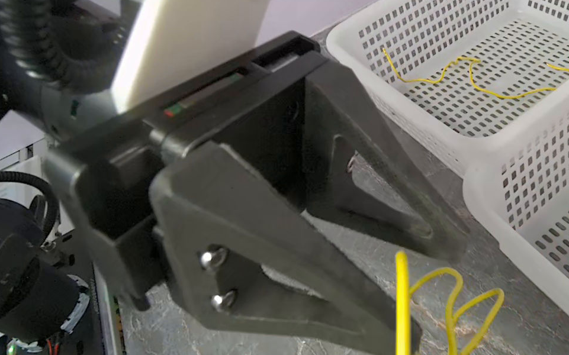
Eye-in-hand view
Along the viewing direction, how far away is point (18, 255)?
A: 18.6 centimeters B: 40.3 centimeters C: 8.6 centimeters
B: 40.3 centimeters
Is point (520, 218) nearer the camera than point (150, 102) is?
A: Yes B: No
B: No
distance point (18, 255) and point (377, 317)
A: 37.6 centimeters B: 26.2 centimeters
A: 37.6 centimeters
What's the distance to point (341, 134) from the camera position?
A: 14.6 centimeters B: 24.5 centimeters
A: 14.6 centimeters
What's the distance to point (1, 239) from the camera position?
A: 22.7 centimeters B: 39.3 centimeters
B: 39.3 centimeters
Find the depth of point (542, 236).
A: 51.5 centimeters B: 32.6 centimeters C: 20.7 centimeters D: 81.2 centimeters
B: 32.6 centimeters
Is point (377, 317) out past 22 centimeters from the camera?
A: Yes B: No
B: No
